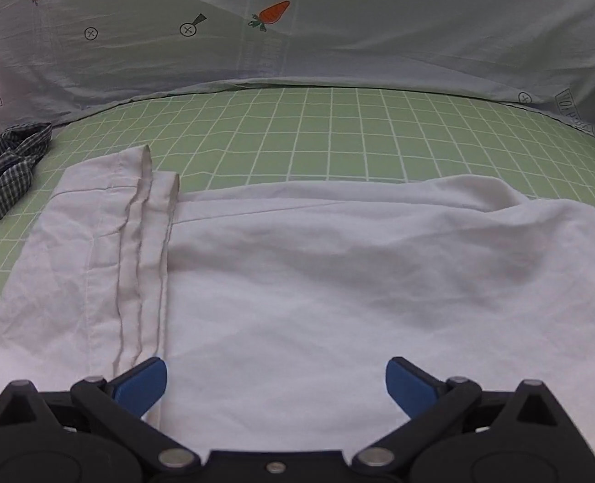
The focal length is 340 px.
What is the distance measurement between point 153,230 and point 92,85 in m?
0.52

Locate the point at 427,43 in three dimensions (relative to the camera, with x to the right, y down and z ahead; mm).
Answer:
(220, -338, 473)

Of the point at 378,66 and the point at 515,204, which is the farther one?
the point at 378,66

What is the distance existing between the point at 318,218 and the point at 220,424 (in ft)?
0.46

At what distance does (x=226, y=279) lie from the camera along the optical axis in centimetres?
20.5

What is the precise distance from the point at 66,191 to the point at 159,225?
0.11 m

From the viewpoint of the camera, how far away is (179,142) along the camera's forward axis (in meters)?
0.40

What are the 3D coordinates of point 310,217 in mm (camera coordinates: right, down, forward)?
(9, -16, 222)

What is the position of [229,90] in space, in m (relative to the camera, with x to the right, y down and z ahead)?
(-0.112, -0.258, 0.530)

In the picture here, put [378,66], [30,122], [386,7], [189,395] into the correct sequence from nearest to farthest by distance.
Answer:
1. [189,395]
2. [386,7]
3. [378,66]
4. [30,122]

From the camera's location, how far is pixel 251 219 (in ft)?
0.75

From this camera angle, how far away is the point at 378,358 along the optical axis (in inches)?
7.17

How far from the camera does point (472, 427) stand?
0.07m

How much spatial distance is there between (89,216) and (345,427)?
0.24m

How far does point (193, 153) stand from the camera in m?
0.38

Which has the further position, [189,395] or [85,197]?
[85,197]

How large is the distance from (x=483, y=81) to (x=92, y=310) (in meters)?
0.64

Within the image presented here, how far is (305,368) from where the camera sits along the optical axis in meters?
0.17

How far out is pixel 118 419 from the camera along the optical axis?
61 millimetres

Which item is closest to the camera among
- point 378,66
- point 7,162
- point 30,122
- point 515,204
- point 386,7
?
point 515,204

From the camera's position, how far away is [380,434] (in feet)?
0.50

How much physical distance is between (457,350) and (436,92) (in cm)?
46.9

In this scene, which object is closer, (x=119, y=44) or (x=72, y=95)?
(x=119, y=44)
